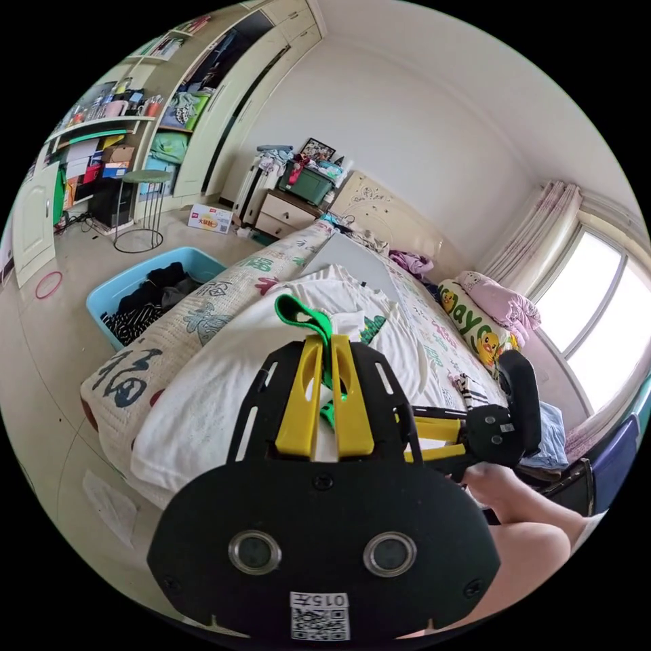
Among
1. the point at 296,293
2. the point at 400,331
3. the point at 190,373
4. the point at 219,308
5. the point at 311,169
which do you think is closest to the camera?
the point at 190,373

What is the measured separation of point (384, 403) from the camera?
0.248 ft

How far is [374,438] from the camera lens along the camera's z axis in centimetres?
6.3

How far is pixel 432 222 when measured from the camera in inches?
67.62

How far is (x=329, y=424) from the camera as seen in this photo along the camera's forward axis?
0.227 m

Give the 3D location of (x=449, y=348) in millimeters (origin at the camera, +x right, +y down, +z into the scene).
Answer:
(572, 82, 780)

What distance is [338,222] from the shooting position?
144.5 centimetres

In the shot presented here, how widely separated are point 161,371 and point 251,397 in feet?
0.556

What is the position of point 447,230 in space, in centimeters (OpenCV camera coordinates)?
(137.5, -114.8, 173.7)

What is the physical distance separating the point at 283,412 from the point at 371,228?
2.065m

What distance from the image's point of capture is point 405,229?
5.803 feet

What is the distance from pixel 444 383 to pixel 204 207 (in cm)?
190.0

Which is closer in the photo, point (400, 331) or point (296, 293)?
point (296, 293)

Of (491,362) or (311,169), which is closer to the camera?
(491,362)

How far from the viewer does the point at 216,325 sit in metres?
0.249

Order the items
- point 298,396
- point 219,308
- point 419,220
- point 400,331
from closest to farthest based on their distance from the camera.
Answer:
point 298,396 < point 219,308 < point 400,331 < point 419,220

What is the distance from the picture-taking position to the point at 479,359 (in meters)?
1.063

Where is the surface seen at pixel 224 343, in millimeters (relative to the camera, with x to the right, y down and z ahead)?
(-134, 16, 227)

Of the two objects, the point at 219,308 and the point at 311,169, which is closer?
the point at 219,308

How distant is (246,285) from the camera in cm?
35.9

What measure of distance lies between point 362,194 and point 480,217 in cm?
145.2

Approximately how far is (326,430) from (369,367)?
0.164m

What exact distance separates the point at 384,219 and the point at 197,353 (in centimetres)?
206.8
